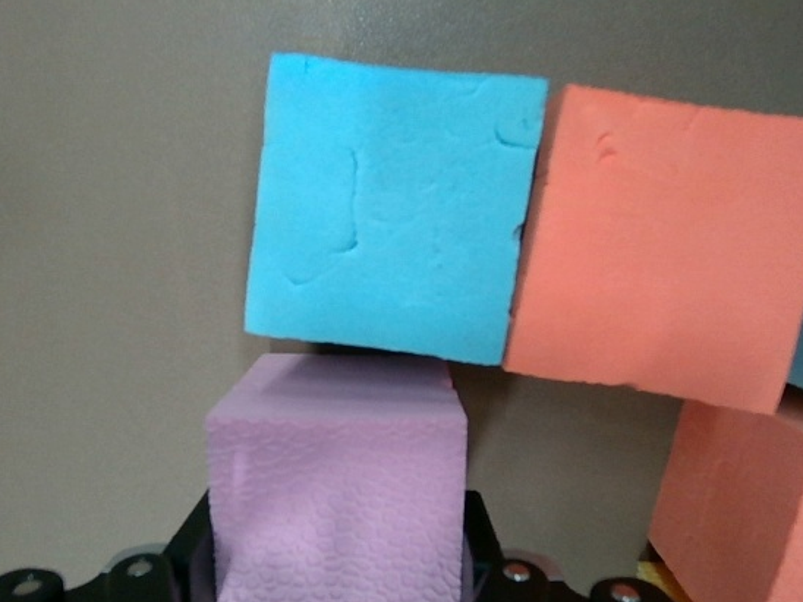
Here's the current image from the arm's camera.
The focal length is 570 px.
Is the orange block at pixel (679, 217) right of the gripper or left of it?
That's right.
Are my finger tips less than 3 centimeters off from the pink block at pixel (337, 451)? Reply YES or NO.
NO
